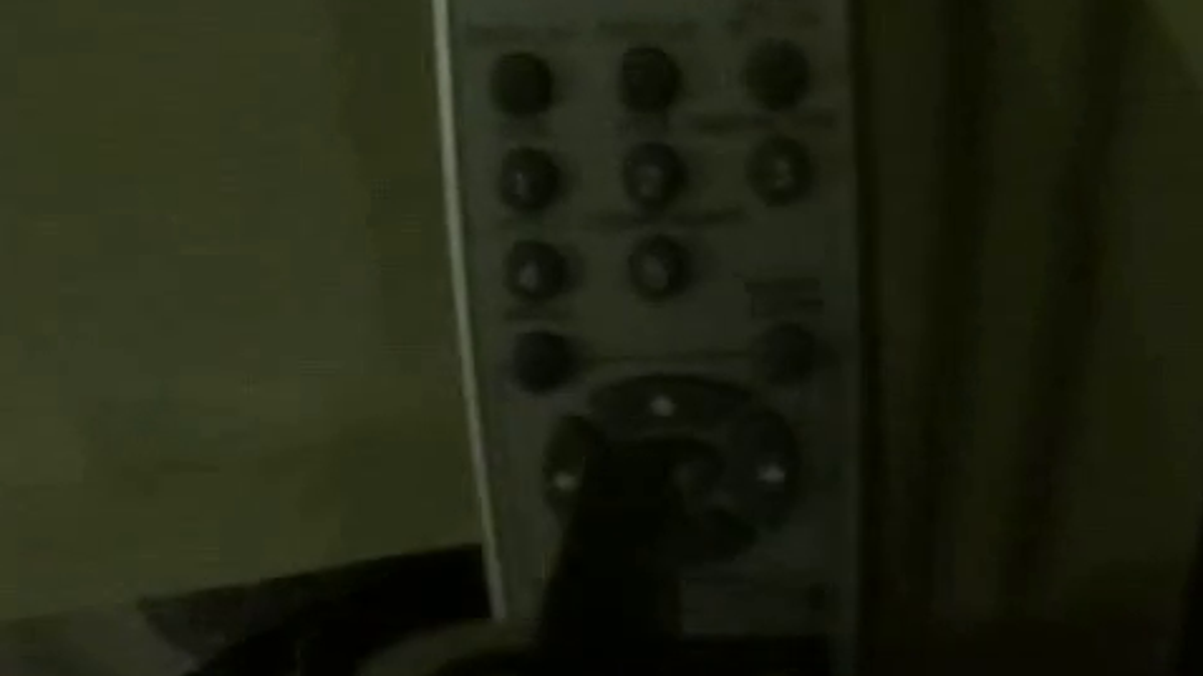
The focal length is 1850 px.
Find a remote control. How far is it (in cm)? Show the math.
Location: (662, 213)
Edges: (453, 280), (864, 257)
Apparent size = sqrt((864 - 453)^2 + (280 - 257)^2) = 412 px
Physical size: about 4.8 cm
Distance = focal length * physical size / apparent size = 1850 * 4.8 / 412 = 21.6 cm
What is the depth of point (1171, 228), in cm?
24.1
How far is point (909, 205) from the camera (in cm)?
24.1
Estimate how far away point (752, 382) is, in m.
0.22
